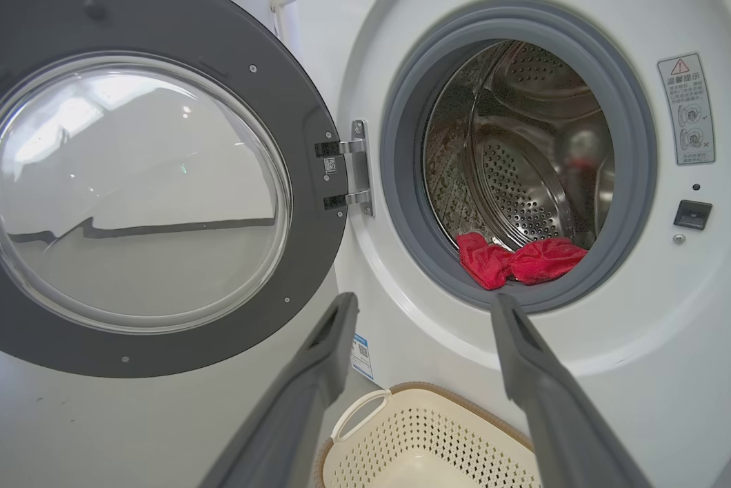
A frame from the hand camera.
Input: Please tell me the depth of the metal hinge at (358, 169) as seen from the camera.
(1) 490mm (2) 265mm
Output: 1
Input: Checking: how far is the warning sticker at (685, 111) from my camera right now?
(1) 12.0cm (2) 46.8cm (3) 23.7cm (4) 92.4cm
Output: 3
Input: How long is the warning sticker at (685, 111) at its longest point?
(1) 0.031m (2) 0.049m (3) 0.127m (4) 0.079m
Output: 4
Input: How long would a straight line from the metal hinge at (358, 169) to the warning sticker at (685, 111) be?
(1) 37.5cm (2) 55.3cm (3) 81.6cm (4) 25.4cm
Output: 1
